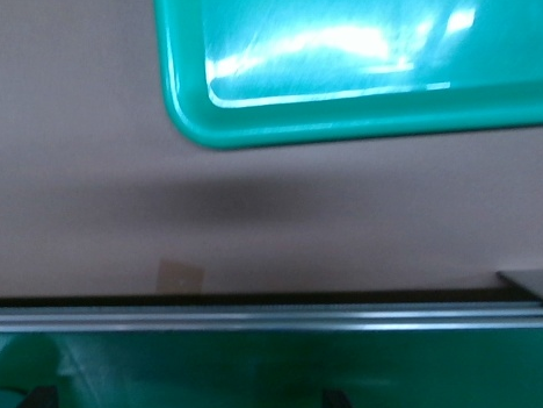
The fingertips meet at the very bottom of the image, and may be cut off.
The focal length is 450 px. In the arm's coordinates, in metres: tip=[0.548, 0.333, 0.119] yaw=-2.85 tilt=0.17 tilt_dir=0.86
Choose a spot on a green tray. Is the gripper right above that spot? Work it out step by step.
Green tray: at (283, 49)
Where the gripper would land: (217, 334)
Error right in the picture ≈ 0.030 m
Error up in the picture ≈ 0.141 m
Picture right, in the arm's axes = (cos(yaw), sin(yaw)) = (cos(-2.85), sin(-2.85)) = (-0.958, -0.287)
Picture up, in the arm's axes = (-sin(yaw), cos(yaw)) = (0.287, -0.958)
Move = error right × picture right + error up × picture up = 0.030 × (-0.958, -0.287) + 0.141 × (0.287, -0.958) = (0.012, -0.144) m
Target = tip + move = (0.548, 0.333) + (0.012, -0.144) = (0.560, 0.189) m
Distance to move = √(0.012² + (-0.144)²) = 0.144 m
Lined up (within 0.02 m)? 0.144 ≥ 0.02, so no
